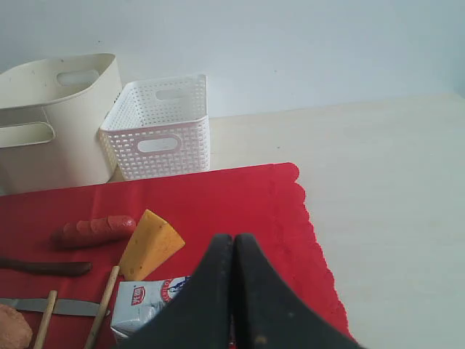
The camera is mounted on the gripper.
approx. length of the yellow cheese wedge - 7 cm.
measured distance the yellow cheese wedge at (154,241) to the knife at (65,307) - 10 cm.
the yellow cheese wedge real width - 4 cm.
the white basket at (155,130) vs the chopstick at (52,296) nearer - The chopstick.
